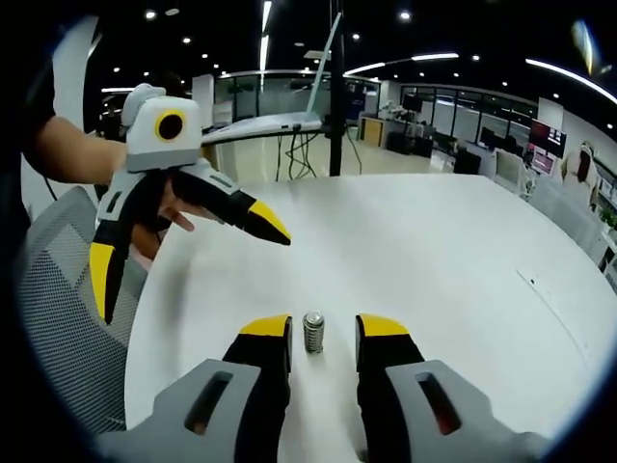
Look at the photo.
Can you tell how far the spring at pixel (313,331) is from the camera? approx. 135 mm
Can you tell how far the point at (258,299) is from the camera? approx. 209 mm
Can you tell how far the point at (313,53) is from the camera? approx. 3684 mm
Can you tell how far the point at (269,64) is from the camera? approx. 4027 mm
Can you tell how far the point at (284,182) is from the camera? approx. 501 mm
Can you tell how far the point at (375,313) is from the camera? approx. 195 mm
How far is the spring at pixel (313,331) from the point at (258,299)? approx. 96 mm
